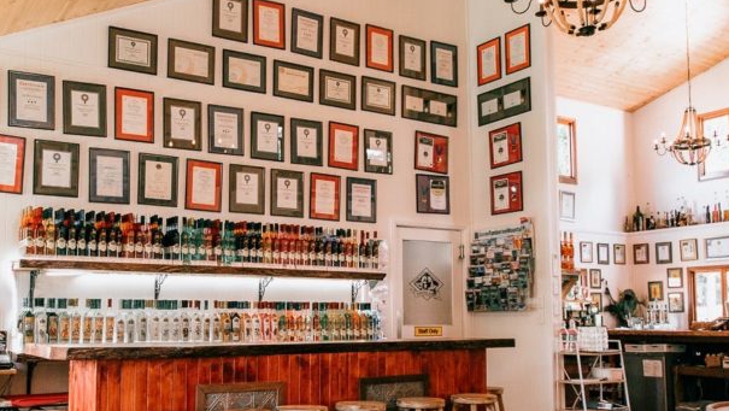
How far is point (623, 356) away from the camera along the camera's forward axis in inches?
295

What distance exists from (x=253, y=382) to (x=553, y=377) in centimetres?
349

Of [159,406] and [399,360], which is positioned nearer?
[159,406]

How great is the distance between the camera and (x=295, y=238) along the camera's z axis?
20.8 ft

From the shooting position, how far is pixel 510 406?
694cm

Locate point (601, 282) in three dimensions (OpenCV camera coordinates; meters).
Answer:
(3.60, 1.22, 11.13)

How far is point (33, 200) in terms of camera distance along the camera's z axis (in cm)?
533

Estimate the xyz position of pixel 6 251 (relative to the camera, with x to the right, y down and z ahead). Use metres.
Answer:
(-2.66, 0.35, 5.13)

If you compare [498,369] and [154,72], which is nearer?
[154,72]

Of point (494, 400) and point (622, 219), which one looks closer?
point (494, 400)

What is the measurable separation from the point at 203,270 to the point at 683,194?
834cm

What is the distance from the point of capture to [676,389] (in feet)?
24.2

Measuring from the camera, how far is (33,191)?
5348 millimetres

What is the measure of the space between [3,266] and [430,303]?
13.6 feet

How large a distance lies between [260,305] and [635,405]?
4.15 metres

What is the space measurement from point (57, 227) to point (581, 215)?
26.7 feet

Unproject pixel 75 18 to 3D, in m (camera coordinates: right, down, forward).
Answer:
(-2.32, -1.47, 5.70)

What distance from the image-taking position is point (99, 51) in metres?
5.81

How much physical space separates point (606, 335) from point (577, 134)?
507cm

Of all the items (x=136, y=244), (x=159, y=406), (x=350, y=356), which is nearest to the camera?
(x=159, y=406)

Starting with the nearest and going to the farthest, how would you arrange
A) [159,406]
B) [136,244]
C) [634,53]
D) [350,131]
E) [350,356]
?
1. [159,406]
2. [350,356]
3. [136,244]
4. [350,131]
5. [634,53]

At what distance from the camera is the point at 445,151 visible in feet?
25.5

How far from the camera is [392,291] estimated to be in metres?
7.14
